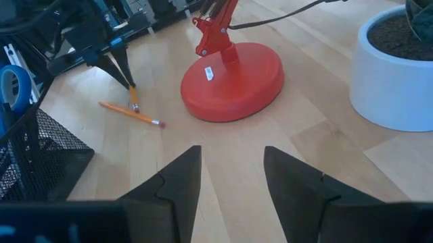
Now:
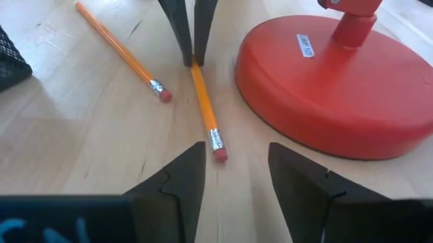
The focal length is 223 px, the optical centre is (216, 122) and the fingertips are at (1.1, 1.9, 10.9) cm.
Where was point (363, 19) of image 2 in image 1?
[229, 48]
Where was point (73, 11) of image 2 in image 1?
[95, 108]
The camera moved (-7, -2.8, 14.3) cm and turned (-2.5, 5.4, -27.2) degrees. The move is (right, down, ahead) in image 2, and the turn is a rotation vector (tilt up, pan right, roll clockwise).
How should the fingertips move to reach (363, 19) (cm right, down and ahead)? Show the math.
In image 1: (229, 48)
Lens distortion: small
Corrected for the turn = (229, 48) rotated by (2.5, -5.4, 27.2) degrees = (244, 47)
Disparity in x = 244 − 363 = -119 px
Pixels from centre = 244 − 216 = 28 px
Depth = (focal length × move right − pixels from centre × move ahead) / disparity = (223 × (-7) − 28 × 14.3) / (-119) = (-1561 − 400.4) / (-119) = -1961.4 / (-119) = 16.5 cm
Right of the camera = (x − centre x) × depth / focal length = (363 − 216) × 16.5 / 223 = 10.9 cm
Down from the camera = (y − centre y) × depth / focal length = (19 − 122) × 16.5 / 223 = -7.6 cm
From the fingertips = (right, down, depth) − fingertips = (10.9, -7.6, 16.5) − (1.1, 1.9, 10.9) = (9.8, -9.5, 5.6) cm
Between the fingers? no
